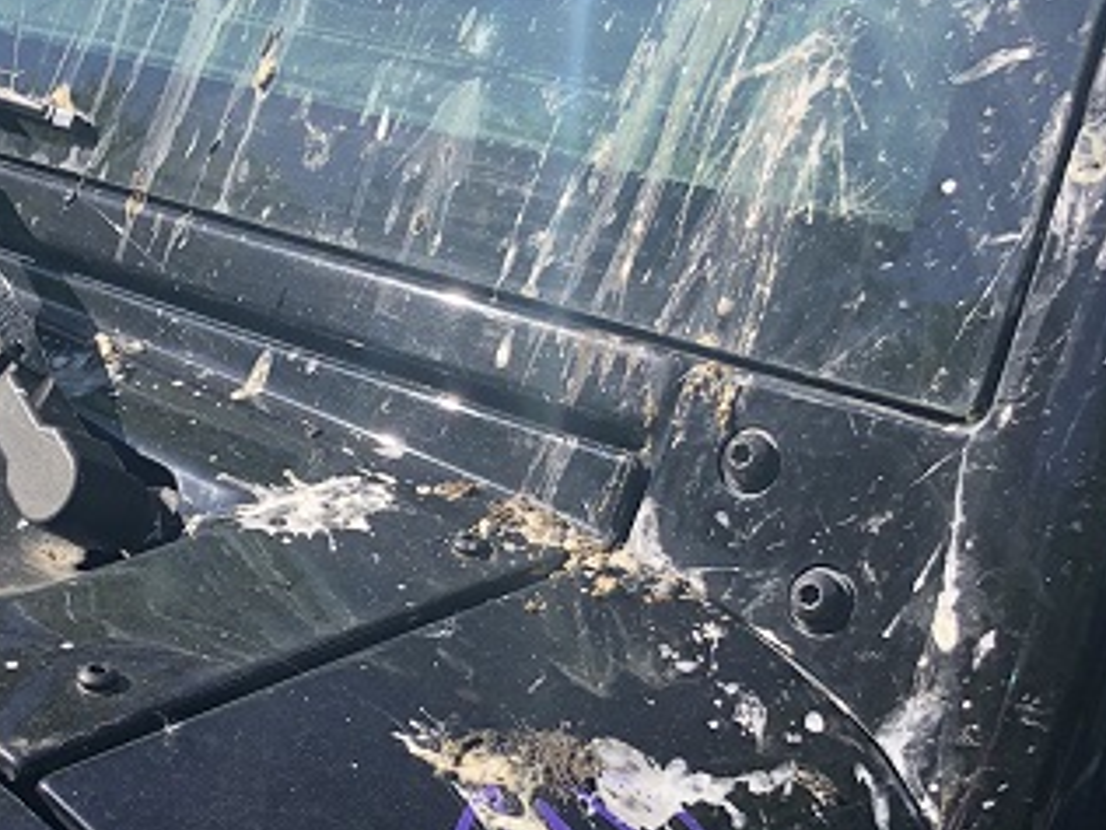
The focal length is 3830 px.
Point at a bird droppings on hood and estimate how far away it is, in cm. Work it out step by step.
Location: (586, 772)
Edge pixels: (397, 740), (827, 793)
Size in the image = √((827 − 397)² + (793 − 740)²) = 433 px
Real size ≈ 13.3 cm
Distance from the camera = focal length × real size ÷ size in the image = 3830 × 13.3 ÷ 433 = 117.6 cm
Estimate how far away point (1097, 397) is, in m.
1.199
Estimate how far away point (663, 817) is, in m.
1.171
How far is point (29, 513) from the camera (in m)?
1.293
